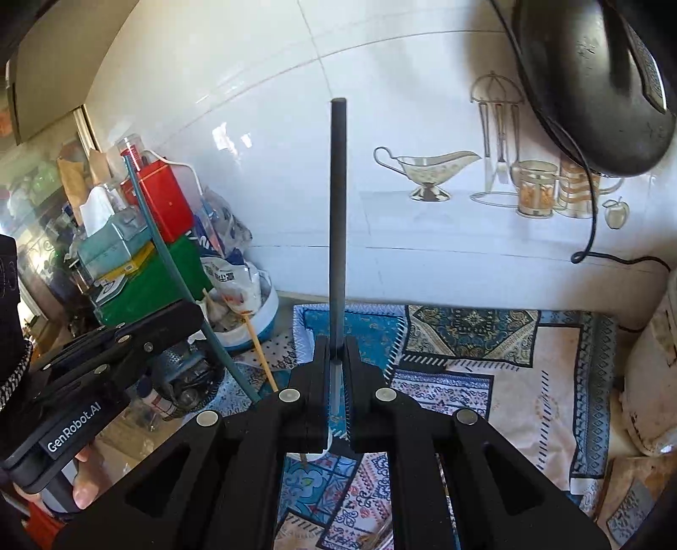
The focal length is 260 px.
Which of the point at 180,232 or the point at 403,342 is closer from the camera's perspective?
the point at 403,342

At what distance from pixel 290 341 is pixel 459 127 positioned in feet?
1.578

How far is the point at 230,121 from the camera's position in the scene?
34.5 centimetres

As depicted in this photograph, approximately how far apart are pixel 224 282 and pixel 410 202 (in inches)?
13.57

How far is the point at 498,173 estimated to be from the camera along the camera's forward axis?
0.807 ft

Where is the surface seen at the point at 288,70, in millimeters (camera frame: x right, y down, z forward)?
(-56, -274, 259)

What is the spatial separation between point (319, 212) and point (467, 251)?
0.236 metres

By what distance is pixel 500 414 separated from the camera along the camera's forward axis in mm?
295

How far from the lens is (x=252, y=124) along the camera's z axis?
337 millimetres

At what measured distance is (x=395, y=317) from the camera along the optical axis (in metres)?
0.473

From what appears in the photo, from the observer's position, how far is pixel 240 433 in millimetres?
64

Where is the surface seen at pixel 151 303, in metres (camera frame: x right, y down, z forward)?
(-0.385, 0.052, 0.461)

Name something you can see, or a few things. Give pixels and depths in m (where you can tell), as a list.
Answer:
- green handle (169, 262)
- wooden chopstick (257, 344)
- patterned cloth (466, 339): 0.415 m
- dark grey handle (337, 203)

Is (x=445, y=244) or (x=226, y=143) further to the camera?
(x=226, y=143)

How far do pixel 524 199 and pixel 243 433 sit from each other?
353mm

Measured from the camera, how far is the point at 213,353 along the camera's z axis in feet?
1.565

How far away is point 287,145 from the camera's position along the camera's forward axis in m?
0.344

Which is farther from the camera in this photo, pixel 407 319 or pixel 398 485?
pixel 407 319
